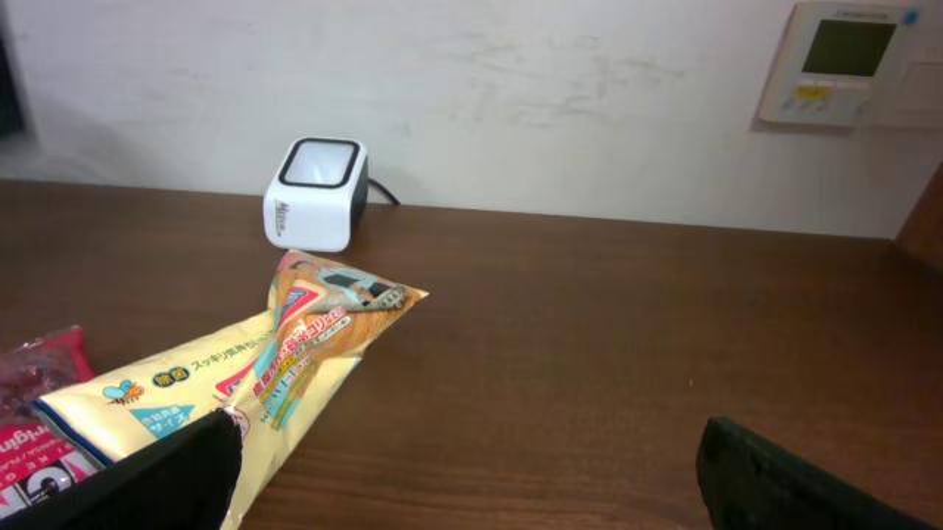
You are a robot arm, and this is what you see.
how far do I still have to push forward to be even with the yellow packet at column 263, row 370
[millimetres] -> ~159 mm
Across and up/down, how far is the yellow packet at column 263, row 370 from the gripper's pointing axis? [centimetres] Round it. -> left 12 cm and down 10 cm
